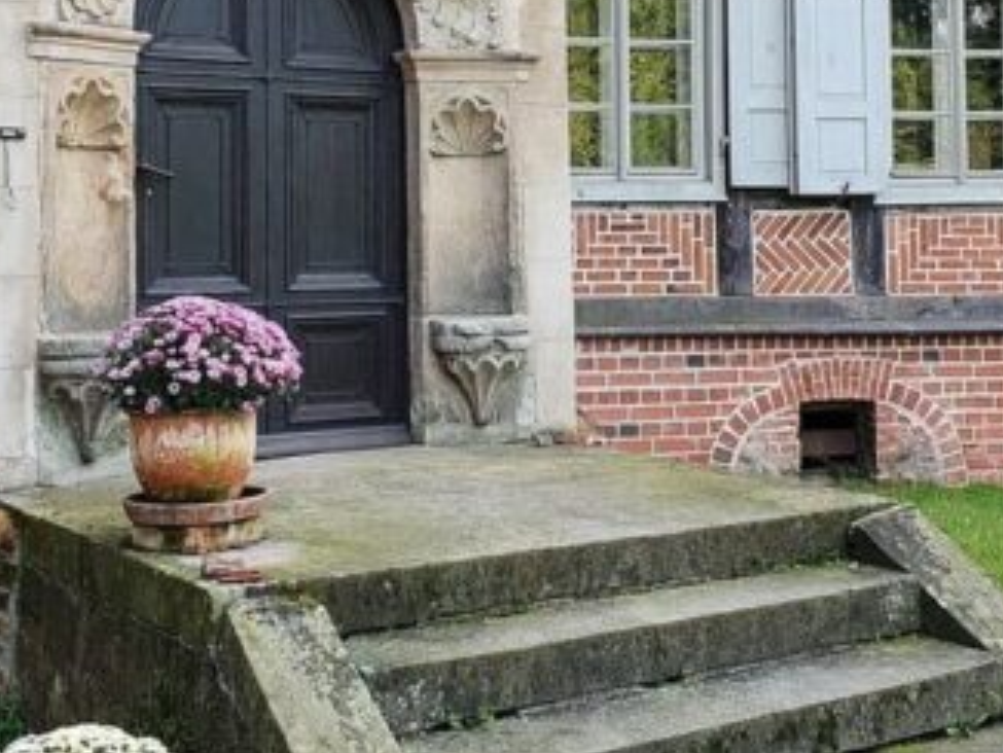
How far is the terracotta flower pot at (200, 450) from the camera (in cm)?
491.8
